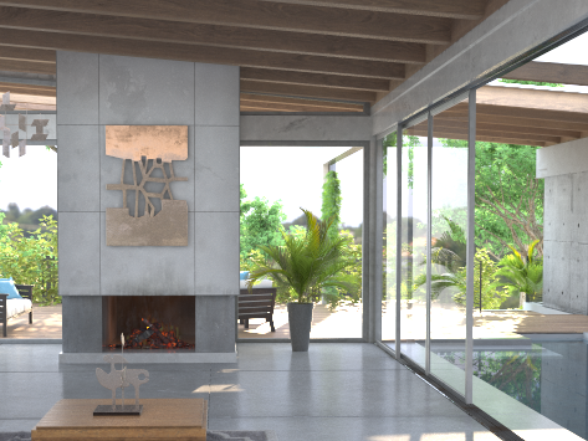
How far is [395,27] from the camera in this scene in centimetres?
960

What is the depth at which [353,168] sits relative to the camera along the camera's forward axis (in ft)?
48.3

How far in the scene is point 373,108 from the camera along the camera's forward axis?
14369mm

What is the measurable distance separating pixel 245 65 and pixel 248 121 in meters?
2.69

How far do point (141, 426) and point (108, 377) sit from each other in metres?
0.62

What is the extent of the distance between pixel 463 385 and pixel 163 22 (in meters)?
4.42

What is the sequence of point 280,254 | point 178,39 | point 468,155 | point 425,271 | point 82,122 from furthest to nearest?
point 280,254
point 82,122
point 425,271
point 178,39
point 468,155

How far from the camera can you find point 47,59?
12.8 m

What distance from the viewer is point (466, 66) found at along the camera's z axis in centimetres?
913

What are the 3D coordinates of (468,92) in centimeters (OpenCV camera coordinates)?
(150, -110, 967)

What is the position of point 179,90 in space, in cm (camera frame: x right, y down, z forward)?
(-128, -146, 1242)

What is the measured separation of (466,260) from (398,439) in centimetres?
218

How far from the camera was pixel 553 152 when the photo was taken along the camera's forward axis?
20.9m

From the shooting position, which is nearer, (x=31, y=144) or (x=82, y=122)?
(x=82, y=122)

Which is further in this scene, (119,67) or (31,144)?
(31,144)

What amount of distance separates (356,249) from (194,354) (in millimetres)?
3223

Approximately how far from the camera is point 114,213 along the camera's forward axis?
1232 cm

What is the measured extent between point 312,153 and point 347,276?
5.72 feet

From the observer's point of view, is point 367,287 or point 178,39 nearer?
point 178,39

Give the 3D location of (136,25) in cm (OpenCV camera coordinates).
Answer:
(-151, -186, 1061)

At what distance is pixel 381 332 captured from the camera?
1409 centimetres

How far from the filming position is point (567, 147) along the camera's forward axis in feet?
66.0

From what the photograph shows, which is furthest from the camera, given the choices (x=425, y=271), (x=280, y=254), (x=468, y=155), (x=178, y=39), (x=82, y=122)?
(x=280, y=254)
